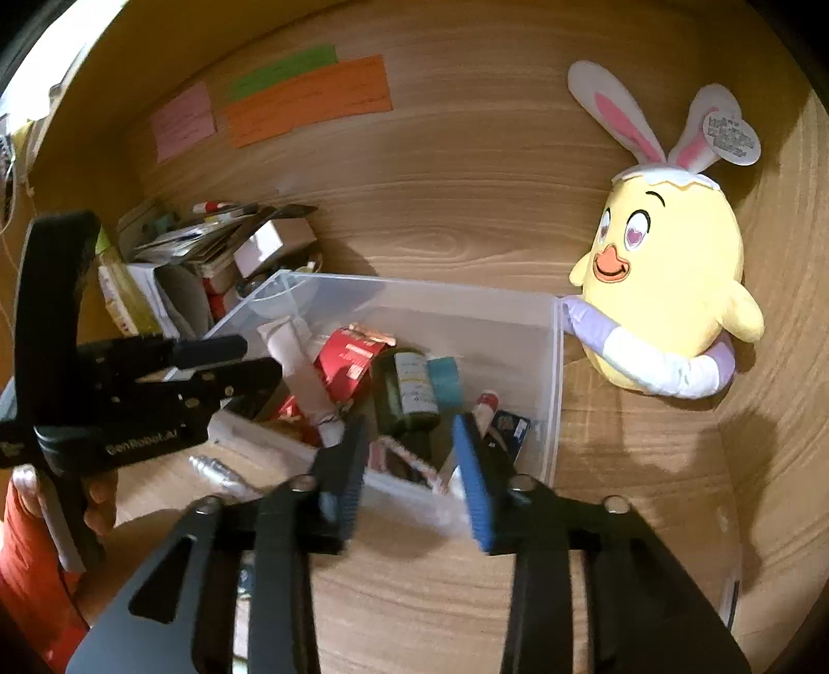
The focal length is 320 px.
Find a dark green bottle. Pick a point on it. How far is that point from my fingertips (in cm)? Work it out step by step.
Where the fingertips would meet: at (411, 433), depth ≈ 12.9 cm
Dark green bottle: at (401, 387), depth ≈ 19.8 cm
Ahead = object depth - fingertip depth = 19.8 - 12.9 = 6.9 cm
Right of the fingertips ≈ -0.5 cm
Down from the fingertips ≈ -1.0 cm
Straight-line distance = sqrt(ahead^2 + right^2 + down^2) = sqrt(6.9^2 + (-0.5)^2 + (-1.0)^2) = 7.0 cm
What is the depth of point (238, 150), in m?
0.307
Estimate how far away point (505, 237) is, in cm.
30.7
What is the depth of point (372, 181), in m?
0.306
